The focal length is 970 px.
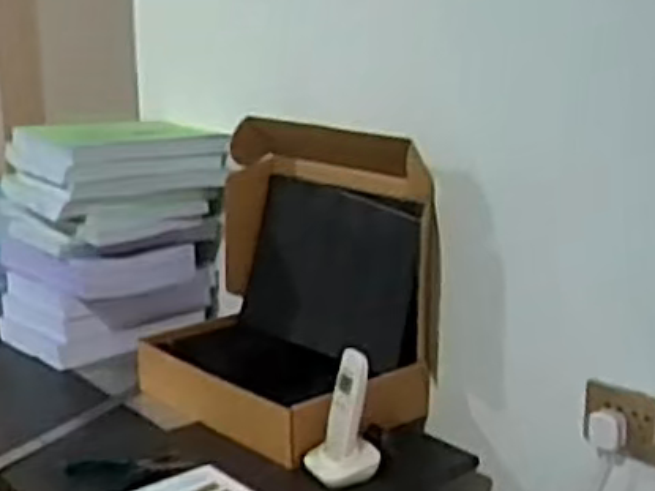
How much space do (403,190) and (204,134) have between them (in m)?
0.497

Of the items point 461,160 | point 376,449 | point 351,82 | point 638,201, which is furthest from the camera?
point 351,82

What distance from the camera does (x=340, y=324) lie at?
1.491m

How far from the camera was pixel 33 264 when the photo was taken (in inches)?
67.31

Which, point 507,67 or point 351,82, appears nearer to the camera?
point 507,67

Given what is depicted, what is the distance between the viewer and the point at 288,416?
1.292 meters

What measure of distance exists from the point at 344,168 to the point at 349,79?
0.739 feet

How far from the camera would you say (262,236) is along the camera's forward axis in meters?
1.619

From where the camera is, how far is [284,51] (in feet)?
5.652

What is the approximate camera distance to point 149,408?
1454 millimetres

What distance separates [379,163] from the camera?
54.91 inches

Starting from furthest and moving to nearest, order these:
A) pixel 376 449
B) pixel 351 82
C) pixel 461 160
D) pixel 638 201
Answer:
pixel 351 82 → pixel 461 160 → pixel 376 449 → pixel 638 201

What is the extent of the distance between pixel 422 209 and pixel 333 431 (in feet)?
1.079

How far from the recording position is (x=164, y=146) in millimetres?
1718

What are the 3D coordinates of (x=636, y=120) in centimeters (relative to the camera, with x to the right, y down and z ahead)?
(36.1, -14.6, 112.6)

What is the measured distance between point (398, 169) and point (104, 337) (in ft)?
2.250

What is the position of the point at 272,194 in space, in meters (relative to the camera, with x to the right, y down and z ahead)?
(-0.090, -0.082, 1.591)

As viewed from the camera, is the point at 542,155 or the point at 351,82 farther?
the point at 351,82

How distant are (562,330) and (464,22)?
0.471 metres

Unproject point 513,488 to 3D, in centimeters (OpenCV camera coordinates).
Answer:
(25.8, 33.6, 133.7)

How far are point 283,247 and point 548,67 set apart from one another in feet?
1.749

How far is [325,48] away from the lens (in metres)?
1.648
